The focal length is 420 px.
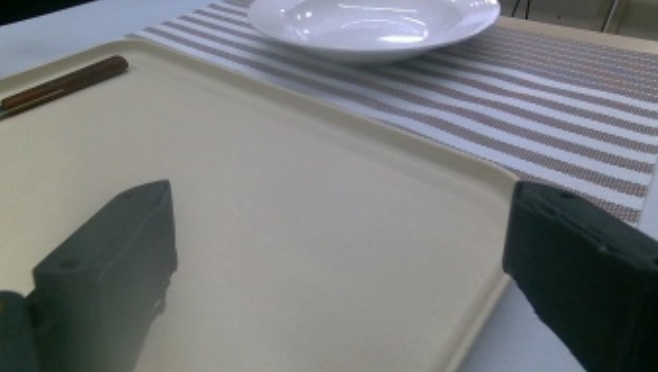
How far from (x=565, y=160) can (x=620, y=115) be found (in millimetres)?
70

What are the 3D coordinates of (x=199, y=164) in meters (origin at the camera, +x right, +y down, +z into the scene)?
(-0.075, -0.012, 0.242)

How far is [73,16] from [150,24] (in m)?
0.122

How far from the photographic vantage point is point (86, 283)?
60 millimetres

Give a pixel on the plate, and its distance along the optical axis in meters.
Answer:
(376, 8), 0.422 meters

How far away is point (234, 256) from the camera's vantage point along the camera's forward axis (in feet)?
0.617

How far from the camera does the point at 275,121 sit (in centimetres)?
27.5

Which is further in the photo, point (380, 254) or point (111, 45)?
point (111, 45)

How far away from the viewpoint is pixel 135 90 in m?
0.317

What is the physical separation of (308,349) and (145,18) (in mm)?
444

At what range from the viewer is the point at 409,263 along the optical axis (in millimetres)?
184

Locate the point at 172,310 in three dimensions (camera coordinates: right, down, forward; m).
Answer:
(-0.063, 0.050, 0.166)

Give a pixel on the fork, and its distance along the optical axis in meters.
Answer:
(36, 96), 0.303 meters

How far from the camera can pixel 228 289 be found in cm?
17.4

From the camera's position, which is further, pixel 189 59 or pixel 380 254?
pixel 189 59

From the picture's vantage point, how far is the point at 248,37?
40.2cm

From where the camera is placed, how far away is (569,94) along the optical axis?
0.302 metres

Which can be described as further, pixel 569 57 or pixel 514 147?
pixel 569 57
